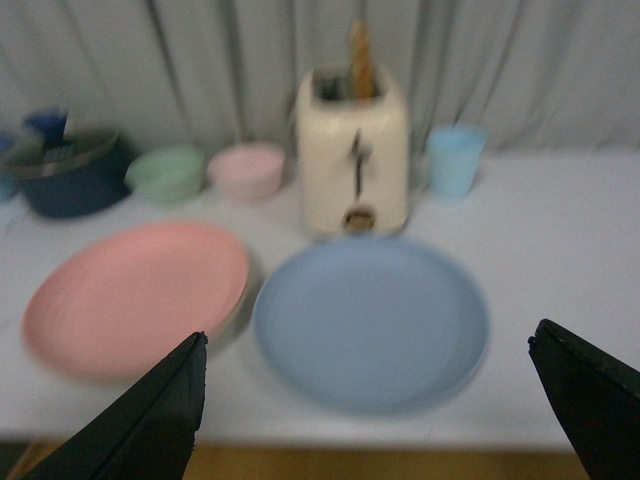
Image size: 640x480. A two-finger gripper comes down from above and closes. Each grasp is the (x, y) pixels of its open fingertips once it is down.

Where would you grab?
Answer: [[420, 154], [486, 160]]

